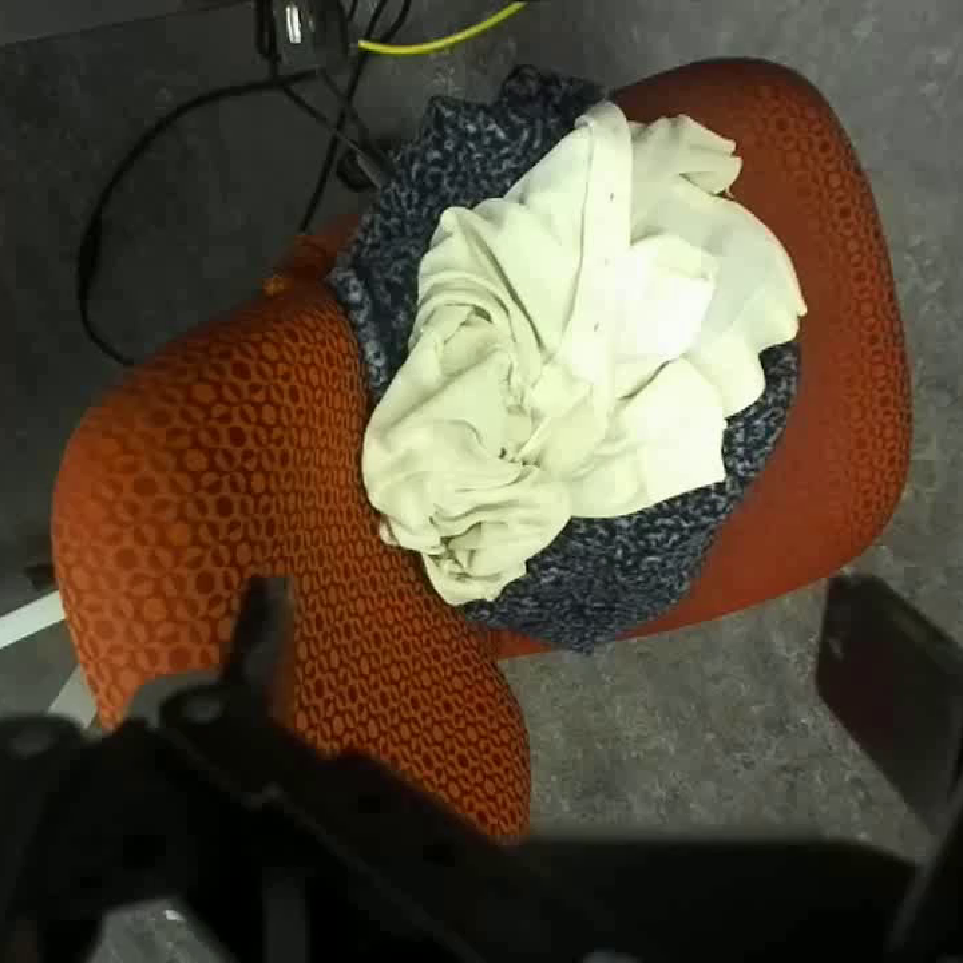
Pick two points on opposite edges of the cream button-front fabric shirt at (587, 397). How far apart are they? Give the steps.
True size ≈ 27.4 cm
Edges: (484, 201), (645, 507)
Apparent size = √((645 - 484)² + (507 - 201)²) = 346 px
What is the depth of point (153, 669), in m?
0.522
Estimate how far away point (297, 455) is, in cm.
59.9
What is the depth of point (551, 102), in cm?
73.9
